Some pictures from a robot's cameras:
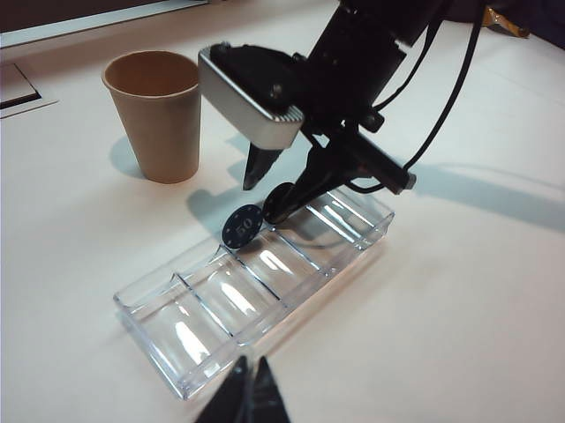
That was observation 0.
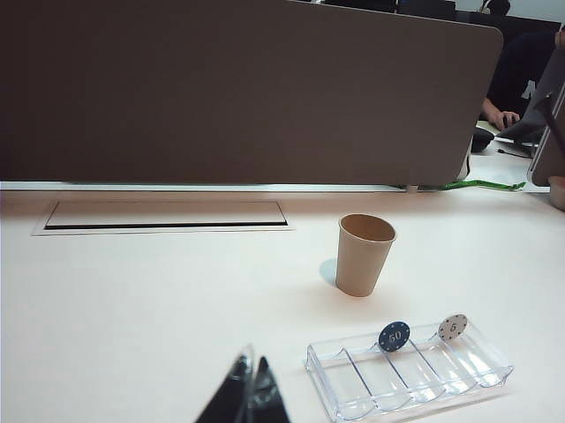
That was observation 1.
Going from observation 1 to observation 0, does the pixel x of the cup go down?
yes

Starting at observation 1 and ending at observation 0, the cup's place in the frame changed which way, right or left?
left

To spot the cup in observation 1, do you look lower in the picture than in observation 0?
yes

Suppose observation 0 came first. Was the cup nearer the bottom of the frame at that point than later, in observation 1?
no

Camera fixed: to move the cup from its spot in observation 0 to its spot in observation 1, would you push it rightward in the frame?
yes

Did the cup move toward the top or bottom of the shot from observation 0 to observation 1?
bottom

